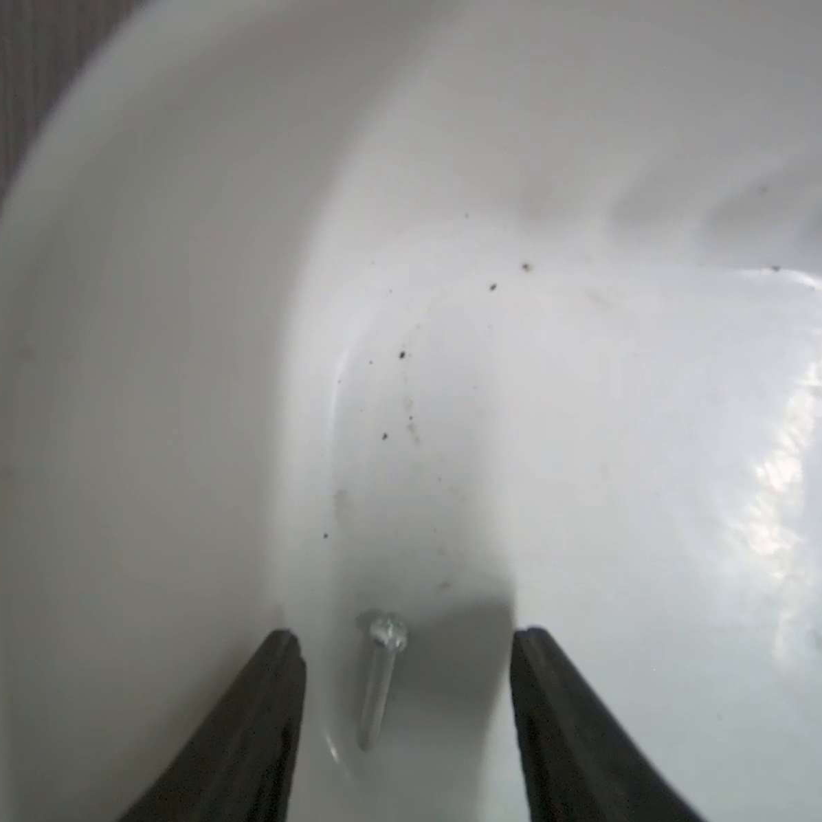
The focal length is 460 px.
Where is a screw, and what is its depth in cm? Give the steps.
Location: (389, 631)
Edges: (377, 738), (389, 613)
Span in pixels = sqrt((389 - 377)^2 + (738 - 613)^2) = 126 px
True span ≈ 3.2 cm
Depth = focal length * true span / span in pixels = 460 * 3.2 / 126 = 11.7 cm
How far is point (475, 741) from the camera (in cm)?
10.7
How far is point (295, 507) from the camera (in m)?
0.108
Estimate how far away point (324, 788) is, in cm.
11.8
